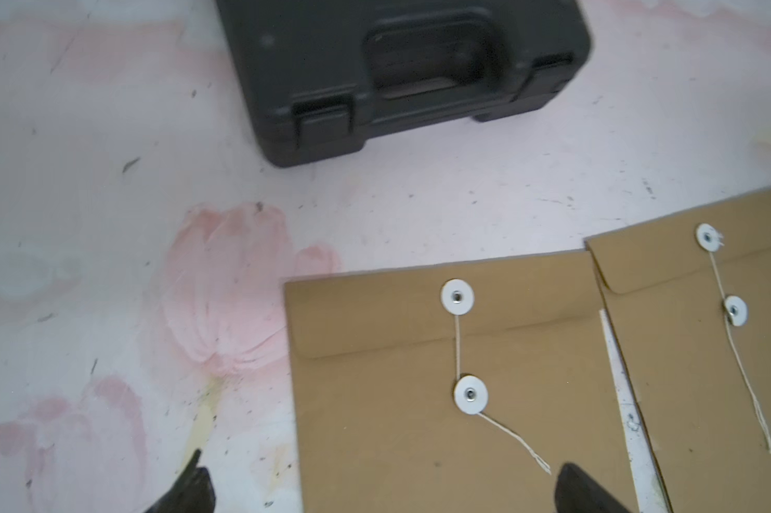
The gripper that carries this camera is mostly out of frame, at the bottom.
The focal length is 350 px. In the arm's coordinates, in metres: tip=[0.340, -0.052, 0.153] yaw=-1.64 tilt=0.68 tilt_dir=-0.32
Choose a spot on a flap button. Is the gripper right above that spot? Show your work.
Flap button: at (456, 297)
Where the gripper would land: (343, 412)
Offset right in the image ≈ 0.080 m
Offset up in the image ≈ 0.074 m
Image right, in the arm's axes = (cos(yaw), sin(yaw)) = (cos(-1.64), sin(-1.64)) = (-0.069, -0.998)
Image up, in the arm's axes = (-sin(yaw), cos(yaw)) = (0.998, -0.069)
Move = offset right × image right + offset up × image up = 0.080 × (-0.069, -0.998) + 0.074 × (0.998, -0.069) = (0.068, -0.085) m
New position = tip + move = (0.340, -0.052) + (0.068, -0.085) = (0.408, -0.137) m
Length of the move = √(0.068² + (-0.085)²) = 0.109 m
Lined up (within 0.02 m)? 0.109 ≥ 0.02, so no
